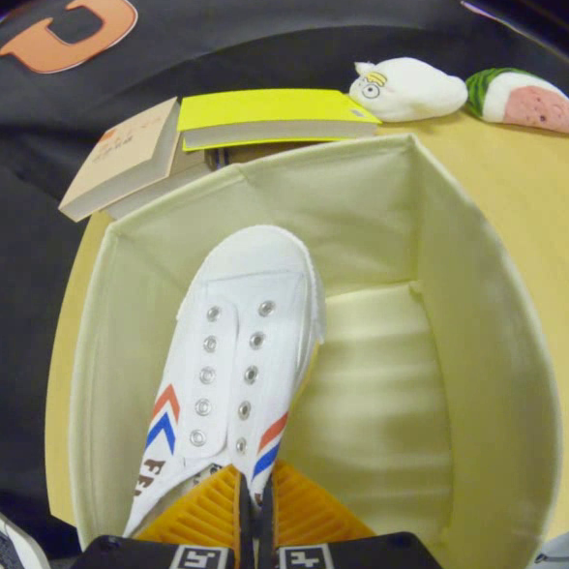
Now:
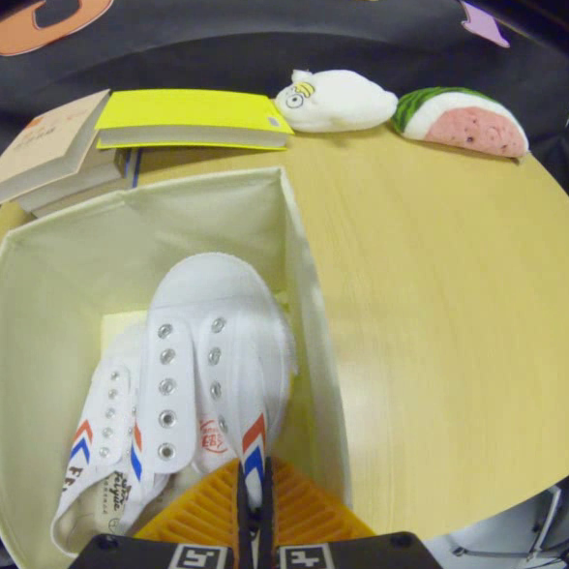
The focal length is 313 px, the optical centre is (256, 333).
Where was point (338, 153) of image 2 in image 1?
[431, 139]
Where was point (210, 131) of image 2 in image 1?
[300, 125]
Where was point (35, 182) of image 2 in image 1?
[123, 190]
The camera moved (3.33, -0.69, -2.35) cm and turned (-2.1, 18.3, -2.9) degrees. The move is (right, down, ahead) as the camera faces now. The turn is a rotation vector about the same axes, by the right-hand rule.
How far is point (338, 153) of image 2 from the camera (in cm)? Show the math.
Same point in image 1: (431, 139)
Lens distortion: too large to triangulate
Depth by eye ≈ 37.3 cm
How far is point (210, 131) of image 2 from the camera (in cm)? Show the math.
Same point in image 1: (300, 125)
Lens distortion: too large to triangulate
Depth by eye ≈ 31.0 cm
